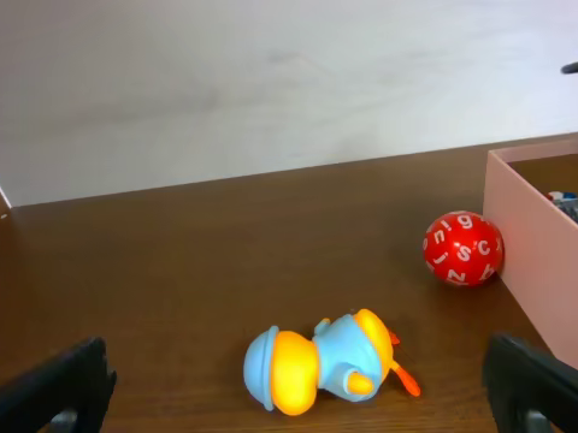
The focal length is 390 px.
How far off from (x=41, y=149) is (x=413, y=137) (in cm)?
60.8

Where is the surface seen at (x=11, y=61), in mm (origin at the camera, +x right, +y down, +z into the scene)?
(-417, -233, 597)

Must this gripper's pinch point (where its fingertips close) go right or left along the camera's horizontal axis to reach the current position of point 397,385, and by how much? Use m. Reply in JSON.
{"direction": "right", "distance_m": 0.074}

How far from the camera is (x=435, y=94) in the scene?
569 mm

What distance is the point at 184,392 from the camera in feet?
0.970

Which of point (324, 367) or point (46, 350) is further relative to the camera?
point (46, 350)

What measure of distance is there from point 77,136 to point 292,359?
0.568 metres

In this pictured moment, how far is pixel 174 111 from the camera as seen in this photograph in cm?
61.0

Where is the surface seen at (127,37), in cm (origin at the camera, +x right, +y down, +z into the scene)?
(-23.1, -25.6, 56.5)

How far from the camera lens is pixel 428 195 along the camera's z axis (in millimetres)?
486

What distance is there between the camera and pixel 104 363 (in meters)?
0.095

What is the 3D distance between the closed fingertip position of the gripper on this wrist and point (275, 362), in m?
0.162

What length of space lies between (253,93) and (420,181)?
0.906ft

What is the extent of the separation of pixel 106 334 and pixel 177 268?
10.2 centimetres

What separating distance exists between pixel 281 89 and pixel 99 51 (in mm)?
271

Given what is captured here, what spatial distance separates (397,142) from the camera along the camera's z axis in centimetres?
60.8

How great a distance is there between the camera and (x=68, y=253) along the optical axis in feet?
1.718

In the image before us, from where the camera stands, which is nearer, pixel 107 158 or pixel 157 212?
pixel 157 212

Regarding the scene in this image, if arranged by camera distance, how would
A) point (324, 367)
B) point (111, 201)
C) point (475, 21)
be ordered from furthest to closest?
point (111, 201), point (475, 21), point (324, 367)

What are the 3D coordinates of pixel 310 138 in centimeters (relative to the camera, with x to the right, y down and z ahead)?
(3.4, -12.2, 61.5)

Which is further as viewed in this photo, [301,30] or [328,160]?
[328,160]

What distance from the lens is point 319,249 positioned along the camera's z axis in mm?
429

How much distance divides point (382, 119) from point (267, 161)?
19.2 centimetres

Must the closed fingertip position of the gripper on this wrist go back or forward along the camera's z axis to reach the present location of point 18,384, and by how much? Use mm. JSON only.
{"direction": "back", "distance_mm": 25}

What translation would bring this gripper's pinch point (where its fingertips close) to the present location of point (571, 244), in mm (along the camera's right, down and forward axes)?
(166, -17, 129)

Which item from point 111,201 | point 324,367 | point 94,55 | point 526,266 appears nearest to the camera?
point 324,367

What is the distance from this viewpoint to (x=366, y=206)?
1.615 ft
